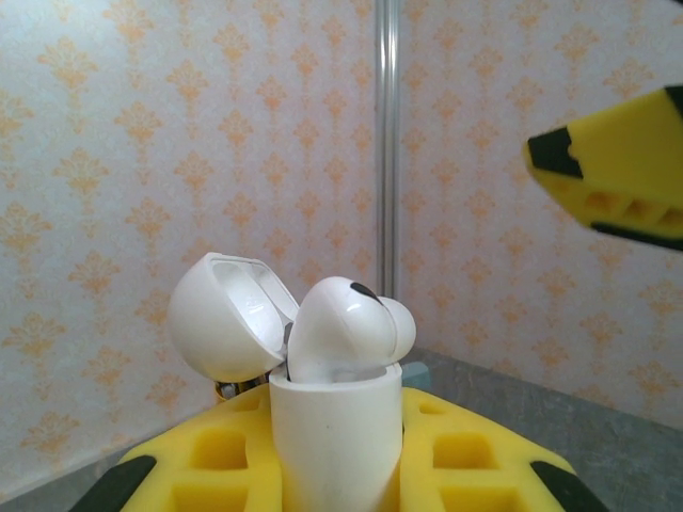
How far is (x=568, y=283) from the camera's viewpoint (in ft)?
2.216

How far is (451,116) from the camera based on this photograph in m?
0.775

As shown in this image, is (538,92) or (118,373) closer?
(118,373)

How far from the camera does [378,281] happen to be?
915 mm

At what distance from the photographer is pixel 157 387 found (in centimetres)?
59.2

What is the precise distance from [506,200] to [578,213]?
61.9 centimetres

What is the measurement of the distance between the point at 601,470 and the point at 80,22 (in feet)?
2.579

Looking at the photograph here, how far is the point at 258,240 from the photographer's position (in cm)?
69.0

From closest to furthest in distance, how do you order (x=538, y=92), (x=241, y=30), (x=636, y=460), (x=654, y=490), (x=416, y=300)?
1. (x=654, y=490)
2. (x=636, y=460)
3. (x=241, y=30)
4. (x=538, y=92)
5. (x=416, y=300)

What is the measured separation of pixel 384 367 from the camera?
0.064 metres

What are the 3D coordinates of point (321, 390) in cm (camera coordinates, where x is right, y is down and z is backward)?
(-0.2, 1.8, -5.6)

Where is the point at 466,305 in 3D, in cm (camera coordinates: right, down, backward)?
(25.2, 9.4, -80.9)

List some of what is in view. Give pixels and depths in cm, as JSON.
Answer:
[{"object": "open case", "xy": [333, 437], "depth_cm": 5.6}]

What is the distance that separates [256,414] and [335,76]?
78.2 cm

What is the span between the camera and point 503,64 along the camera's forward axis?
0.697m

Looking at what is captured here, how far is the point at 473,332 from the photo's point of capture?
0.808 metres

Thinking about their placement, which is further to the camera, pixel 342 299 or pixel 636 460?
pixel 636 460

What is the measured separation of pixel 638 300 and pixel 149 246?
70.1cm
